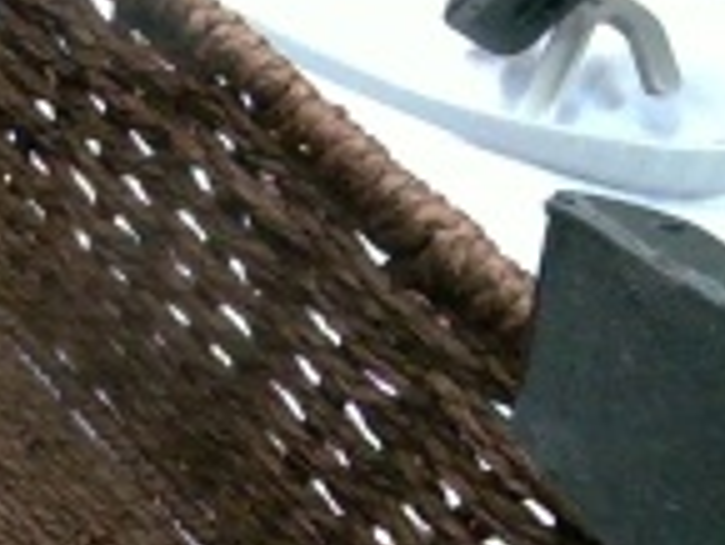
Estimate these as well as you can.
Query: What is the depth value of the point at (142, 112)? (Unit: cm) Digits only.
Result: 17.0
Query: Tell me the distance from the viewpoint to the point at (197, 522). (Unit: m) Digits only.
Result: 0.225
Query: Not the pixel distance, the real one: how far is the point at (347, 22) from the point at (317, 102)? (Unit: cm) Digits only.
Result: 20.8
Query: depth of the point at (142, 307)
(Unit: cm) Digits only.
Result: 19.9
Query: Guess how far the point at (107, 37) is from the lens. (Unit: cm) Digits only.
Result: 16.7
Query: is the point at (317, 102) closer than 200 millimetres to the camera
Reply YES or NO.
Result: YES.
